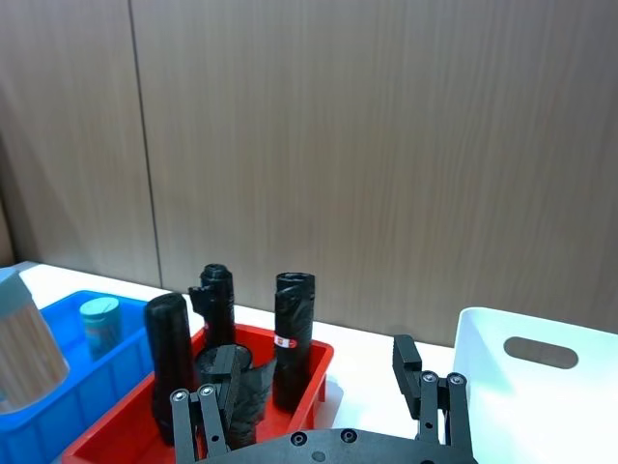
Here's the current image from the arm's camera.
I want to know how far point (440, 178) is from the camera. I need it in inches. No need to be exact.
The camera is 21 in from point (440, 178).
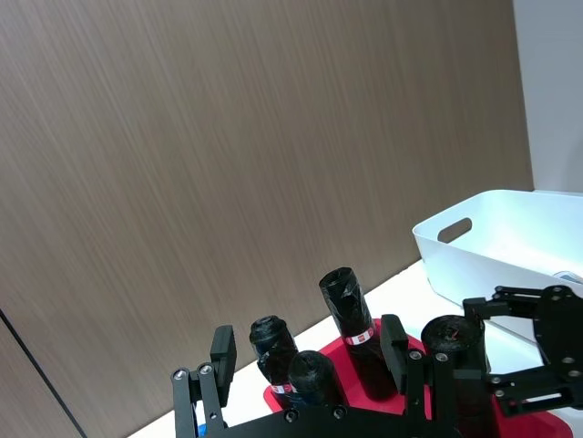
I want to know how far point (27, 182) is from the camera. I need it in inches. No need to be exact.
The camera is 17 in from point (27, 182).
